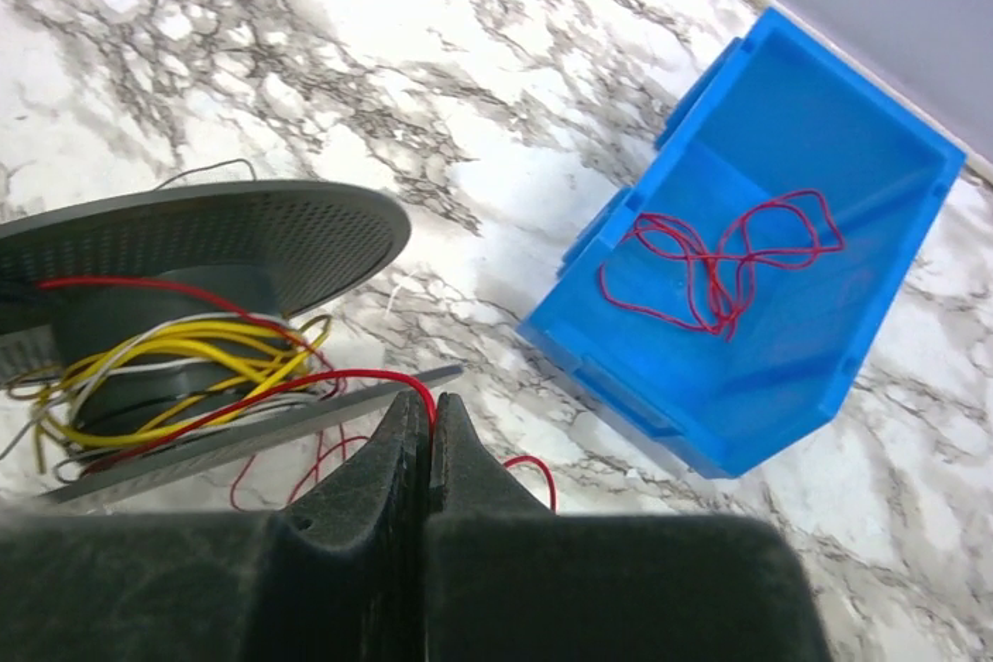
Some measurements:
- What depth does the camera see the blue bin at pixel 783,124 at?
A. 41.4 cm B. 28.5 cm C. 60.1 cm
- A.
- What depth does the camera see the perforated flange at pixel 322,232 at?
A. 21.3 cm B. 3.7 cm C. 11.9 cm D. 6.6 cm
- A.
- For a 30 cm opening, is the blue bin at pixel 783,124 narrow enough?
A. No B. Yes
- B.
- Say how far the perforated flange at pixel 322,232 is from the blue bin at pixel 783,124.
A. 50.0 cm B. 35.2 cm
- B.
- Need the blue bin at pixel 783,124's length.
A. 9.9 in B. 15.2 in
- A.
